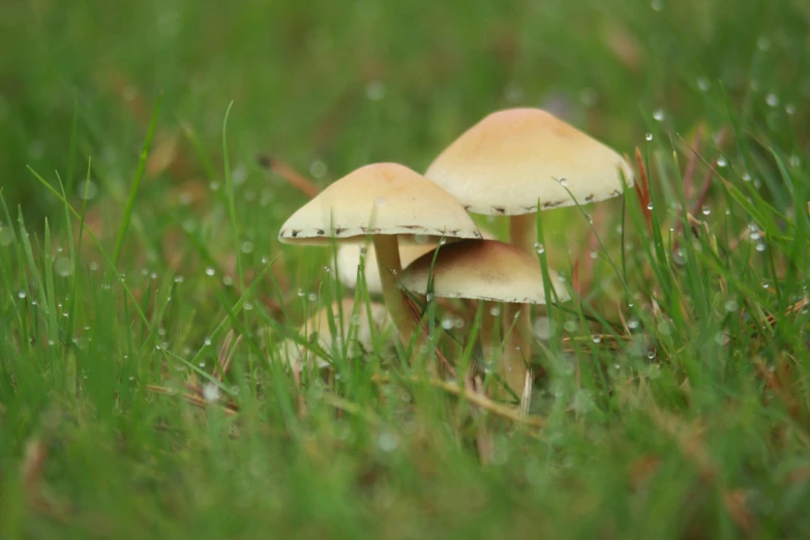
The tall mushroom located at [527, 173] less wide than 70 mm? True or false?
True.
So how far is the tall mushroom located at [527, 173] from the mushroom cluster located at [447, 227]? (Unit: mm)
22 mm.
Depth estimate for the tall mushroom located at [527, 173], please. (Unit: mm)
213 mm.
longest dimension the mushroom cluster
(Unit: mm)
68 mm.
Let me know the depth of the mushroom cluster. (Unit: mm)
202 mm.
